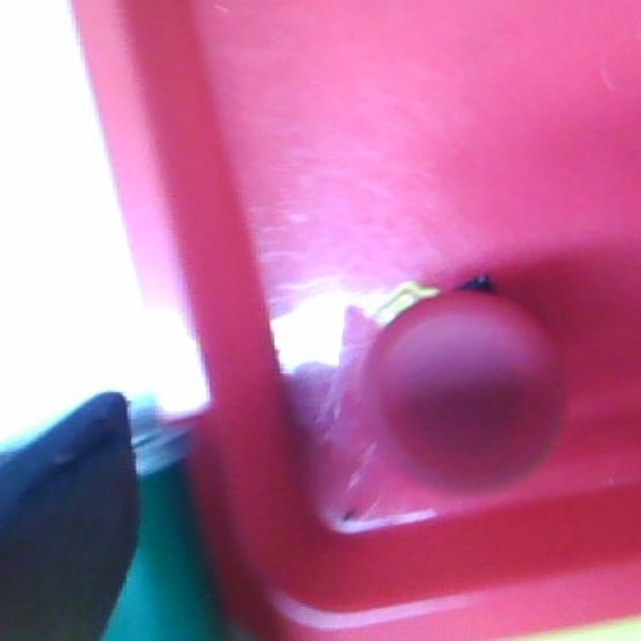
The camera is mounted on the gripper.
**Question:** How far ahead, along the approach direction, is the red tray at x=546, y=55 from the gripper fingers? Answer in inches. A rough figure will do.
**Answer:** Approximately 5 in.

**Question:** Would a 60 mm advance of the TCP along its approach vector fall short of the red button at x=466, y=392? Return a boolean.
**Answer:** False

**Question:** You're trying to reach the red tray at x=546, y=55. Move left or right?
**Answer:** Right.

